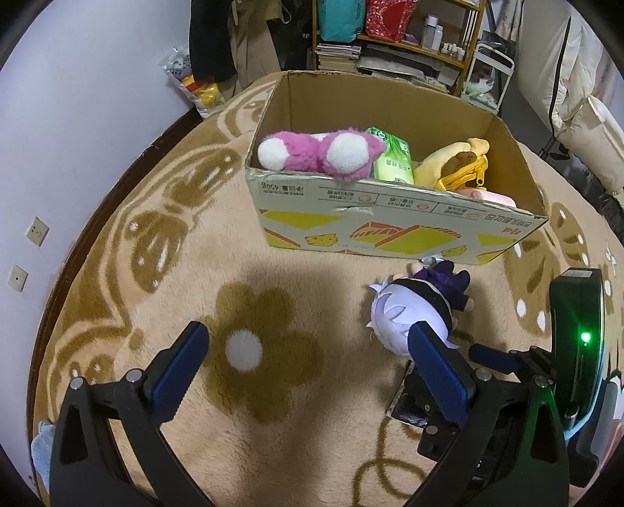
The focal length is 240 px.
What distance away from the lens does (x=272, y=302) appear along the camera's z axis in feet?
0.68

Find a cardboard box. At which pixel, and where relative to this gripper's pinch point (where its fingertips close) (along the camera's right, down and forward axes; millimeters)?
[390, 222], offset (59, -58, 35)

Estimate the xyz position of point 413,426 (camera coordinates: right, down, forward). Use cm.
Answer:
(9.2, 15.1, 15.6)

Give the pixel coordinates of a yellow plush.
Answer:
(456,164)

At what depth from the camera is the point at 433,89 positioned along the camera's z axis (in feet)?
2.64

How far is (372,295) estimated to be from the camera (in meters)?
0.21

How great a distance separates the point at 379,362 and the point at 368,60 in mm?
1169

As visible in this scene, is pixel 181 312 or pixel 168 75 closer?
pixel 181 312

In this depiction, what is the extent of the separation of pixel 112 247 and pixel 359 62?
113.9 cm

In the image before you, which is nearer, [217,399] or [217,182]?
[217,399]

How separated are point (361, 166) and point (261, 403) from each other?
18.4cm

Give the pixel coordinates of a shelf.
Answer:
[410, 35]

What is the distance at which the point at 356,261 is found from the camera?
0.23 meters

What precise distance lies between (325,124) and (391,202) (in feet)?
0.52

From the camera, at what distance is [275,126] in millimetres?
183

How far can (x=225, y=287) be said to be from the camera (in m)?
0.21

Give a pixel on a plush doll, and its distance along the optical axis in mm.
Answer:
(413, 307), 160 mm

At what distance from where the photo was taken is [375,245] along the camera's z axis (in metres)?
0.20

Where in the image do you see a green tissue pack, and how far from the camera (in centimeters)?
(394, 160), 21.6 centimeters

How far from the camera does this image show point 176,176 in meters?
0.29

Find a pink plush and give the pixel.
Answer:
(312, 154)

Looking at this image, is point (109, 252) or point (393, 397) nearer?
point (393, 397)

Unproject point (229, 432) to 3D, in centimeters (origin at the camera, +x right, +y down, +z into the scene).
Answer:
(-6.5, 14.7, 15.1)
